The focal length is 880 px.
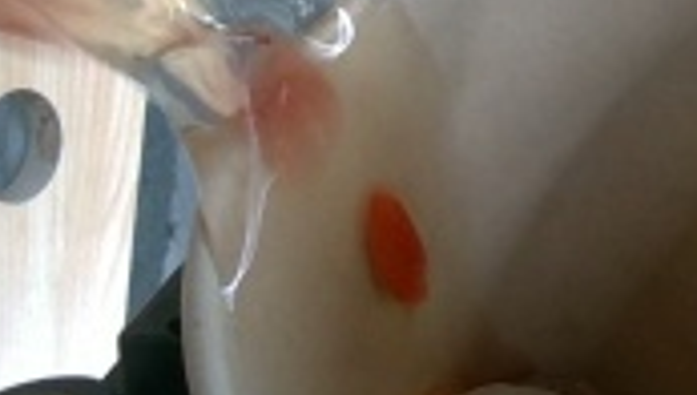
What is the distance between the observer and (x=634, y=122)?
0.368 feet

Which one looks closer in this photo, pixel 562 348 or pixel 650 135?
pixel 650 135

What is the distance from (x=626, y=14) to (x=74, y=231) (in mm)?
390

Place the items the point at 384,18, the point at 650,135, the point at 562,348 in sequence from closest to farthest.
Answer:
the point at 384,18 → the point at 650,135 → the point at 562,348

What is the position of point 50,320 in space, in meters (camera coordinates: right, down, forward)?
(-0.135, 0.057, 0.447)

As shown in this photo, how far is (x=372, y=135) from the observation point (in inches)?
3.75

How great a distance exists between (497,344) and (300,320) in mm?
57

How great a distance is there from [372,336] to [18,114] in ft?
1.113

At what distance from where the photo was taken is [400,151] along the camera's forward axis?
0.100 metres

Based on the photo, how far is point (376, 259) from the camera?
0.103 meters

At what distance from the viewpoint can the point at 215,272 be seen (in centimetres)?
7.5

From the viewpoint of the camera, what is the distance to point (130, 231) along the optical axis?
19.40 inches

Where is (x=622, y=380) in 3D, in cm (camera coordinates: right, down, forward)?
(4.8, 3.2, 14.9)

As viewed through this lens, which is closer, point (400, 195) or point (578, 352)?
point (400, 195)

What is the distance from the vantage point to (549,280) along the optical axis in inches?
5.25

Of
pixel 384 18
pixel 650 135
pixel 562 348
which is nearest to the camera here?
pixel 384 18

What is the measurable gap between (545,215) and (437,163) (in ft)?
0.083

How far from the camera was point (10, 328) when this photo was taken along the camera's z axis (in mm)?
425

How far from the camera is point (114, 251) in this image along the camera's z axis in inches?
19.03

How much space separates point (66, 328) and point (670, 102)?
15.72 inches

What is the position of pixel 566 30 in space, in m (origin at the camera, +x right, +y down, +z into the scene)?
(0.026, -0.020, 0.100)

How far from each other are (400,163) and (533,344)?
0.055 m
